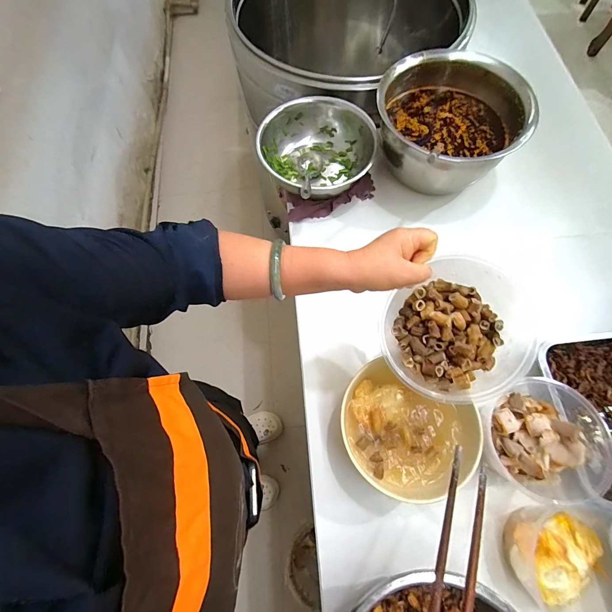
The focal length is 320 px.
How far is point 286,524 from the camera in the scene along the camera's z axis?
119.2cm

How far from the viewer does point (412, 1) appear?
1.039 metres

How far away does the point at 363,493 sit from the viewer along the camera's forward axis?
533mm

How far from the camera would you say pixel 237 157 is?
1.782 meters

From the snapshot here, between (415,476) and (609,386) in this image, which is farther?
(609,386)

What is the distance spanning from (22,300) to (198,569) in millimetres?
203

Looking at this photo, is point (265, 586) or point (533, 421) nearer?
point (533, 421)

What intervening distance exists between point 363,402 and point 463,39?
907mm

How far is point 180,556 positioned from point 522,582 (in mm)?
529

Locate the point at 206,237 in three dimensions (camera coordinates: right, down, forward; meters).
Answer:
(-0.110, -0.076, 0.356)

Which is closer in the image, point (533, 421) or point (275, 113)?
point (533, 421)

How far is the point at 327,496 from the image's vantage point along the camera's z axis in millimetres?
535

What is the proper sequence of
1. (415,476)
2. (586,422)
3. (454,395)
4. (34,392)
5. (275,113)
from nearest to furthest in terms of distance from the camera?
1. (34,392)
2. (454,395)
3. (415,476)
4. (586,422)
5. (275,113)

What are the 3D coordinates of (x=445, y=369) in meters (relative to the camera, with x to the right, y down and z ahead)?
(0.167, 0.076, 0.387)

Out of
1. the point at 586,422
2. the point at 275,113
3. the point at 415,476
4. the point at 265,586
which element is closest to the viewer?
the point at 415,476

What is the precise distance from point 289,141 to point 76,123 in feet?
2.908

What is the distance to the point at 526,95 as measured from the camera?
1.954ft

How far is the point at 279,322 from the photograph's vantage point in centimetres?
144.4

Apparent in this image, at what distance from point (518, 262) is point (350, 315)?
0.423 m

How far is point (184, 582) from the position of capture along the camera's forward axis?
204 mm

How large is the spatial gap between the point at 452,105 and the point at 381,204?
273mm

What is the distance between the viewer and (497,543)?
0.506 m

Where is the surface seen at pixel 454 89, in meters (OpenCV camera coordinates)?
(0.341, -0.498, 0.740)
